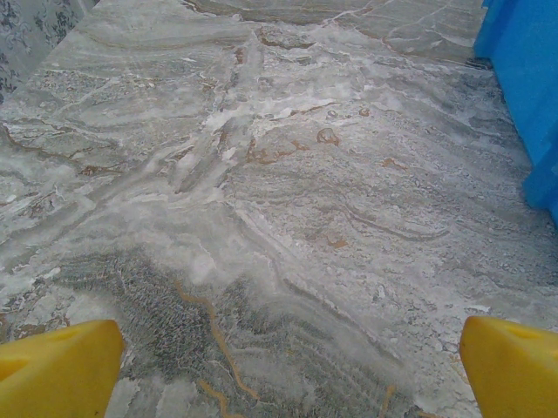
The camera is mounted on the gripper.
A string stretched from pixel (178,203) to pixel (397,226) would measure 115 mm.
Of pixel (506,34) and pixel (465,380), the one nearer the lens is pixel (465,380).
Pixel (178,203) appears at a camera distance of 186 mm.
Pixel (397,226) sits 171 mm from the camera.
